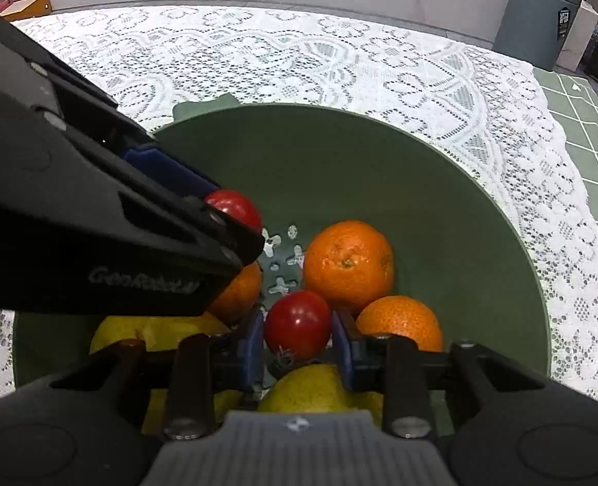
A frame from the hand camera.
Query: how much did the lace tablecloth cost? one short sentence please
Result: i can't tell its price from the photo.
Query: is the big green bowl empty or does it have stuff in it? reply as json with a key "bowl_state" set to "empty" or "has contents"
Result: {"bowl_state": "has contents"}
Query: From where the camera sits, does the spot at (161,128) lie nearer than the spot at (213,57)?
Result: yes
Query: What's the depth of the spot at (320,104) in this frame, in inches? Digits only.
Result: 12.1
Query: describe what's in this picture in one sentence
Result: a black robot gripper reaches over a green bowl holding orange, red and yellow fruit, set on a white lace tablecloth.
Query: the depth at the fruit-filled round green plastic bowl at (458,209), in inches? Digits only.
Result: 6.3
